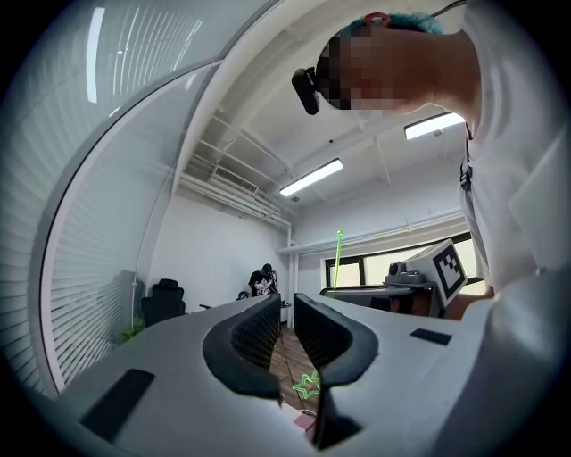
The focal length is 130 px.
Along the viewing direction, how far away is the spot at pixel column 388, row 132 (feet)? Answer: around 5 feet
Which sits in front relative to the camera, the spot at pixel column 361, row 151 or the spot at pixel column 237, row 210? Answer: the spot at pixel column 361, row 151
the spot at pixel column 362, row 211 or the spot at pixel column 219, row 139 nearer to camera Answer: the spot at pixel column 219, row 139
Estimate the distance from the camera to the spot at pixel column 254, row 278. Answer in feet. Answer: around 8 feet
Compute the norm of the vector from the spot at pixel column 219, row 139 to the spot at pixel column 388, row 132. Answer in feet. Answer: around 9 feet
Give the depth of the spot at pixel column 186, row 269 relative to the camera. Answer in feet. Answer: around 6 feet
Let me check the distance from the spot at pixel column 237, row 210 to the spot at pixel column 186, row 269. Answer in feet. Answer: around 5 feet
